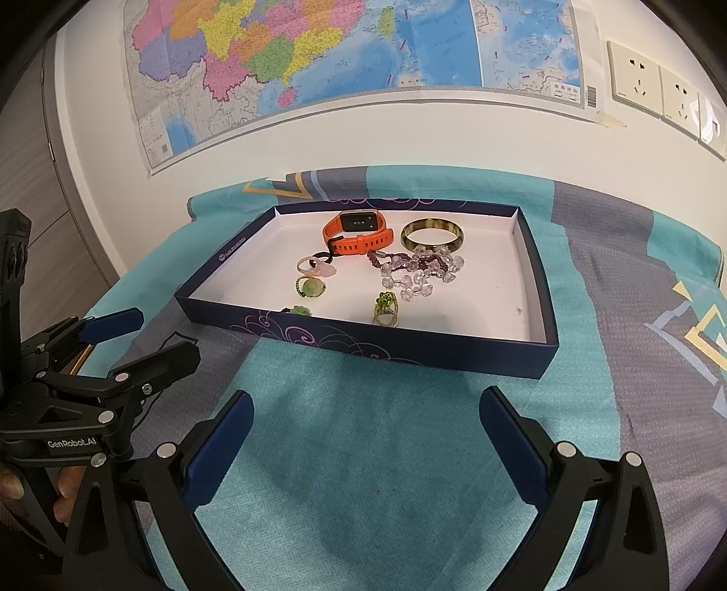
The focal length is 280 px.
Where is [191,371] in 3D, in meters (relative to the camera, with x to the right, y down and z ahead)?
(-0.091, 0.030, 0.124)

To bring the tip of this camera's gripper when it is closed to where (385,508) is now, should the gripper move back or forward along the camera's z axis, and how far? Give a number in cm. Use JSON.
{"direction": "back", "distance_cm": 2.3}

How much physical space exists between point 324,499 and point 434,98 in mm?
404

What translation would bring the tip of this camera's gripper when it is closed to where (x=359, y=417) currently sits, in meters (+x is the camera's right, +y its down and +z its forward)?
(-0.004, 0.020, 0.016)

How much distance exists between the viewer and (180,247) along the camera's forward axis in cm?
39.3

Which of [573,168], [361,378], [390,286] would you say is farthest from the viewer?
[573,168]

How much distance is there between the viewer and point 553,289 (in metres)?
0.19

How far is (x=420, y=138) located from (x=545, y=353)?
31.3cm

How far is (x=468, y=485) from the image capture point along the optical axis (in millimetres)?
107

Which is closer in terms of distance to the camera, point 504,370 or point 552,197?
point 504,370

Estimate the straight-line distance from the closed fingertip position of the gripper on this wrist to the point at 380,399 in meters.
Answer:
0.03

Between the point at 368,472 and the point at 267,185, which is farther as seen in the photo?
the point at 267,185

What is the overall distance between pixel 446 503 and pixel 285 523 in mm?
79

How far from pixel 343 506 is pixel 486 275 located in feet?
0.64

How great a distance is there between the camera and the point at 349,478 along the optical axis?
0.397 feet

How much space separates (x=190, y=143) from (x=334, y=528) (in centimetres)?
66.0

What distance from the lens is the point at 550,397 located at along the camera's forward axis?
12.9 cm

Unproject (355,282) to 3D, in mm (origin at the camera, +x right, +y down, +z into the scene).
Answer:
(-8, -26, 231)

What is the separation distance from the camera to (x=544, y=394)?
0.13 m

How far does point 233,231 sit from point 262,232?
3.98 inches

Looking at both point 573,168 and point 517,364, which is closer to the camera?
point 517,364

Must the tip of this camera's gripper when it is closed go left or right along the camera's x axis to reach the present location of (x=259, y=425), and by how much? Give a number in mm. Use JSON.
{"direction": "left", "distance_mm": 64}

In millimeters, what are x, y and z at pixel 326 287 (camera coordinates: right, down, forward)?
(-33, -22, 231)

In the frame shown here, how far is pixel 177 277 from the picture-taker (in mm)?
308

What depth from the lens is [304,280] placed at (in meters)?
0.24

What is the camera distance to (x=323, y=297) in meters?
0.22

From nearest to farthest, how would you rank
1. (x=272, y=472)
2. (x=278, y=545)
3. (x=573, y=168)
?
(x=278, y=545) → (x=272, y=472) → (x=573, y=168)
